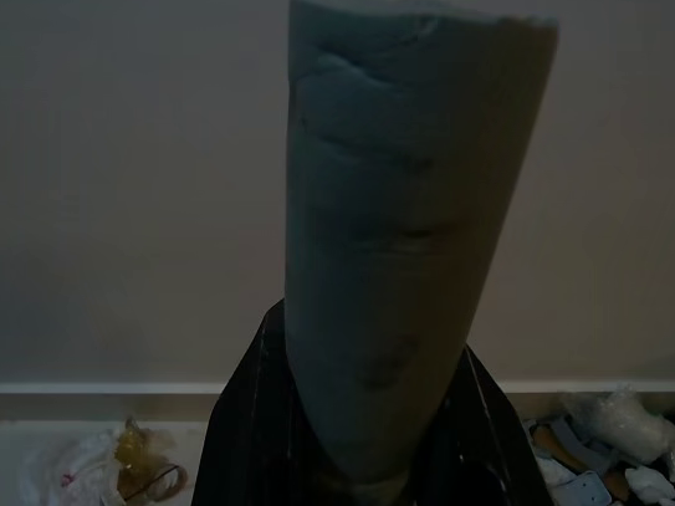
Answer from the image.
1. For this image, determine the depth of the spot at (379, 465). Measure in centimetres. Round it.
Roughly 7 centimetres.
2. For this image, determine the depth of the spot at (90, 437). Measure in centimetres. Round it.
Roughly 66 centimetres.
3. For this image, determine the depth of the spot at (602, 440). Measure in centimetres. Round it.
Roughly 65 centimetres.
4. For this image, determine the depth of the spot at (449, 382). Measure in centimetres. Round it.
Roughly 7 centimetres.
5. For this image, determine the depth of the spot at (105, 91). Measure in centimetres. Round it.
Roughly 37 centimetres.
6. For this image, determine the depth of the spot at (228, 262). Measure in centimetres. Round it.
Roughly 50 centimetres.
